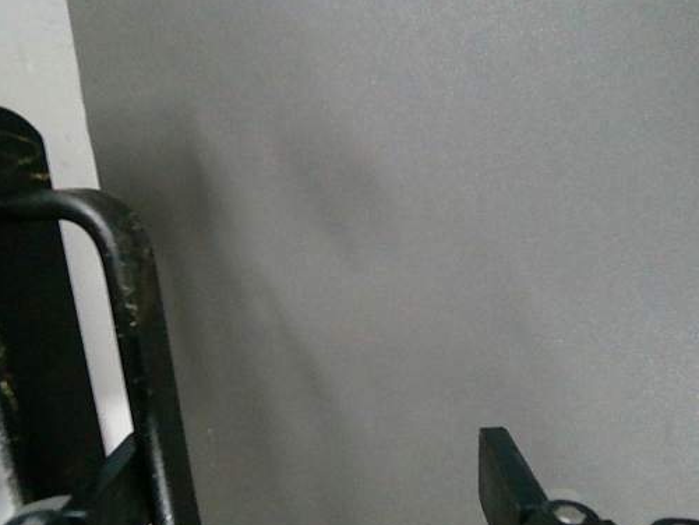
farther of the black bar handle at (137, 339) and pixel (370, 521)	pixel (370, 521)
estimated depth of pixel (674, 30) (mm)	230
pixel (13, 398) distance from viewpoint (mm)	133
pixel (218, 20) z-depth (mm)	268
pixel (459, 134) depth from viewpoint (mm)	255
